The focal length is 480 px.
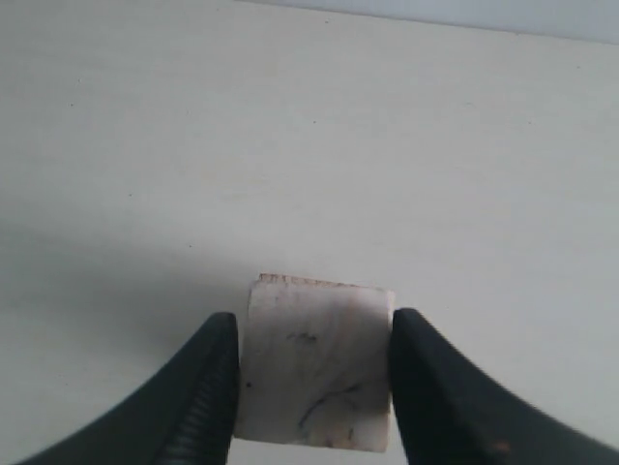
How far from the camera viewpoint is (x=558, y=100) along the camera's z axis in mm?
433

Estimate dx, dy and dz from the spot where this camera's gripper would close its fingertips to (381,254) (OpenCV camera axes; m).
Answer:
(0.060, -0.001, 0.281)

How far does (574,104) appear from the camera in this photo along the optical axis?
430 millimetres

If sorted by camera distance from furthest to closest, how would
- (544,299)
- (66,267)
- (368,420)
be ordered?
(66,267) → (544,299) → (368,420)

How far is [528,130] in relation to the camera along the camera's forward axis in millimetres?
426

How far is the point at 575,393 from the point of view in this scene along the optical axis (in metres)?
0.353

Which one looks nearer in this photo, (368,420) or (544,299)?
(368,420)

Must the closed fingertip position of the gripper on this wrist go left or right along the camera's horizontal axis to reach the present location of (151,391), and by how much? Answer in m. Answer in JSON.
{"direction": "left", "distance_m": 0.027}

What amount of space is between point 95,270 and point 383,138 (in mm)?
281

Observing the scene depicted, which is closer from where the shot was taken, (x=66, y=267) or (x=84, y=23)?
(x=66, y=267)

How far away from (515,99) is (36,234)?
45.0cm

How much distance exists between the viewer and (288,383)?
3.28 inches

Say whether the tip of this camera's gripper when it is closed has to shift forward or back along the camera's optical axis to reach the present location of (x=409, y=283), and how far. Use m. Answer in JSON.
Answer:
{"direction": "forward", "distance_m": 0.270}

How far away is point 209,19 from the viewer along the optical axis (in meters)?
0.496

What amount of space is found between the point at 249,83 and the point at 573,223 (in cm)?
31.5

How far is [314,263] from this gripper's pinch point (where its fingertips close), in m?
0.284

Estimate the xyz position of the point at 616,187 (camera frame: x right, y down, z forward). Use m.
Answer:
(0.258, -0.023, 0.402)

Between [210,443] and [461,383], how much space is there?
42 millimetres

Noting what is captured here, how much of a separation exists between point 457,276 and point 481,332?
0.046 metres

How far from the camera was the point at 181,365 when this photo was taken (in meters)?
0.087

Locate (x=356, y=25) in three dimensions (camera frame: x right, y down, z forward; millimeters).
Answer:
(48, -188, 477)

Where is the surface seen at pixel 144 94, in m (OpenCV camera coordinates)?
(-0.161, -0.119, 0.473)

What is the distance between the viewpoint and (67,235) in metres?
0.431

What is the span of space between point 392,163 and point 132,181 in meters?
0.240

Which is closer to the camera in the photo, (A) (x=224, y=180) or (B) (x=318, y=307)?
(B) (x=318, y=307)

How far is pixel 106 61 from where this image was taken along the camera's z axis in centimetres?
49.0

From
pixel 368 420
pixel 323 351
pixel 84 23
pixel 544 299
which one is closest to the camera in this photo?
pixel 368 420
